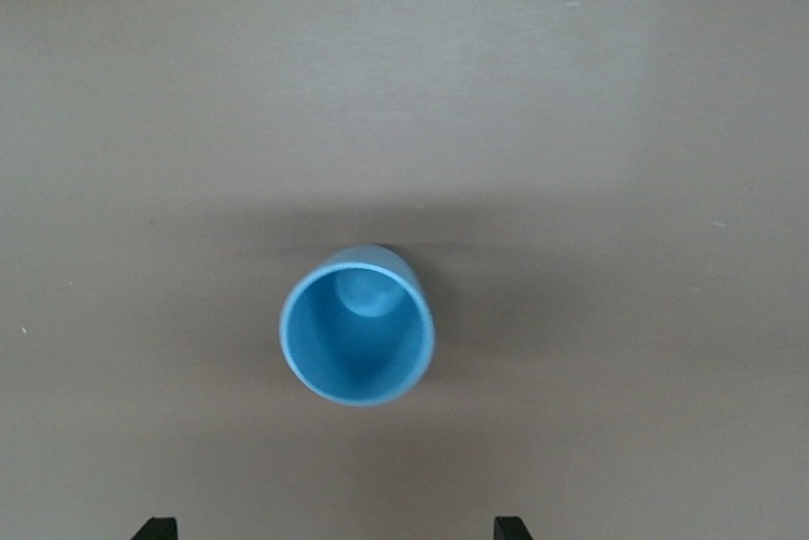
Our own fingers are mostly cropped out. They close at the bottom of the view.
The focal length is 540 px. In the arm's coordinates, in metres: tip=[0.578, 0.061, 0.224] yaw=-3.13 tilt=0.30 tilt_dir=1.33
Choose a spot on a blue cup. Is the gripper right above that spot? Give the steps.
Blue cup: pixel (356, 330)
Spot straight below the gripper: (380, 295)
Error right in the image ≈ -0.016 m
Error up in the image ≈ -0.022 m
Image right, in the arm's axes = (cos(yaw), sin(yaw)) = (cos(-3.13), sin(-3.13)) = (-1.000, -0.012)
Image up, in the arm's axes = (-sin(yaw), cos(yaw)) = (0.012, -1.000)
Move = error right × image right + error up × image up = -0.016 × (-1.000, -0.012) + (-0.022) × (0.012, -1.000) = (0.016, 0.022) m
New position = tip + move = (0.578, 0.061) + (0.016, 0.022) = (0.594, 0.083) m
Length of the move = √(0.016² + 0.022²) = 0.027 m
Lined up (within 0.02 m)? 0.027 ≥ 0.02, so no
